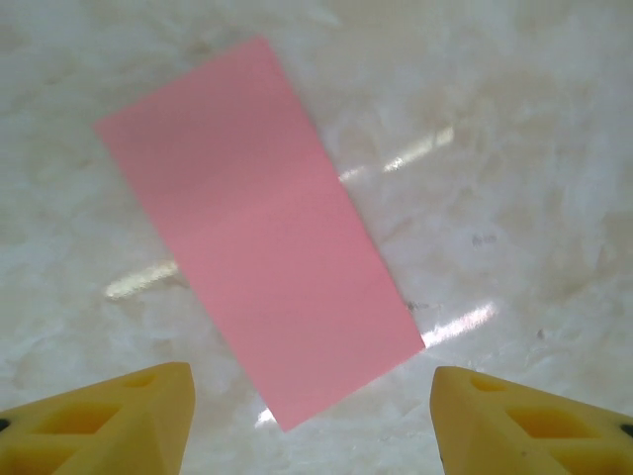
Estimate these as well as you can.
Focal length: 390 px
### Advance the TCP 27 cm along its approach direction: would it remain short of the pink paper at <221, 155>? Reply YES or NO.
NO.

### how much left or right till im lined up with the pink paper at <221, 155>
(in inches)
2 in left.

